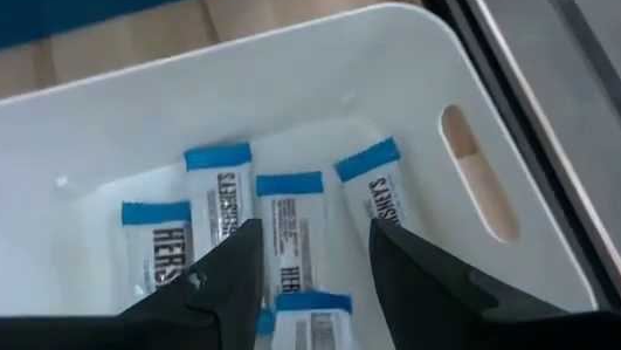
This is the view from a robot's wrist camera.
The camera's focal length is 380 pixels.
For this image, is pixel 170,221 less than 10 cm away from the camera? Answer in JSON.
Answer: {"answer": false}
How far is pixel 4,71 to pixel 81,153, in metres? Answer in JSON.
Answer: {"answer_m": 0.099}
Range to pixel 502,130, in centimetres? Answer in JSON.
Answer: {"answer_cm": 14.0}
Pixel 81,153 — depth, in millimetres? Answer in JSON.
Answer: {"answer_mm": 161}
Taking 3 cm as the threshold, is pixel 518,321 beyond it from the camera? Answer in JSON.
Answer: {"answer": true}
